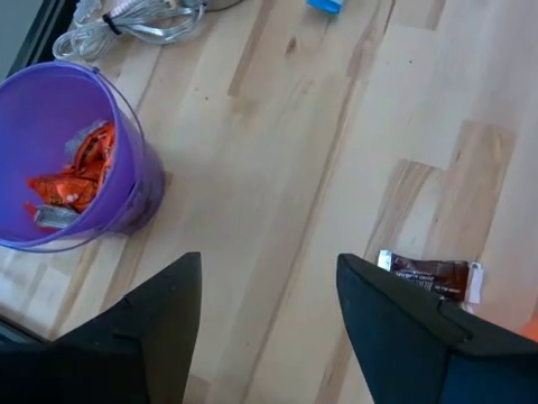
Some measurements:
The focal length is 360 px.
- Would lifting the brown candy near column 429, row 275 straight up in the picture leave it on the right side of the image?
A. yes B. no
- A. yes
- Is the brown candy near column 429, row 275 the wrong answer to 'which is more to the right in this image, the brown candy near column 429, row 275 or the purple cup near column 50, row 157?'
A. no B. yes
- A. no
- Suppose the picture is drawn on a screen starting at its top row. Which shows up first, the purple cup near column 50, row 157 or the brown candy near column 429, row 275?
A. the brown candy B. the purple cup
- B. the purple cup
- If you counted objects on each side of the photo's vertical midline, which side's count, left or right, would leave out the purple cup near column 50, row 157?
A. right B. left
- A. right
